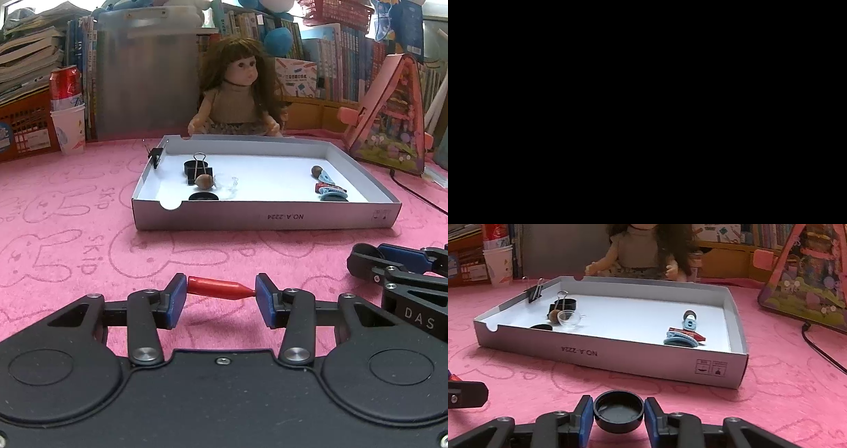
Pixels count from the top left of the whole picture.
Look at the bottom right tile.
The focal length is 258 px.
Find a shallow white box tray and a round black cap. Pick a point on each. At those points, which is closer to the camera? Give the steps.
Shallow white box tray: pixel (610, 359), depth ≈ 23.4 cm
Round black cap: pixel (618, 415), depth ≈ 15.7 cm
Compare the depths: 15.7 < 23.4
Answer: round black cap
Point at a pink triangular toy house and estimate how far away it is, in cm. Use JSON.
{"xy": [817, 273], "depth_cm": 31.2}
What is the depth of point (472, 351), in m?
0.28
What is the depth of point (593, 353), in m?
0.24
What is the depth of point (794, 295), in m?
0.35
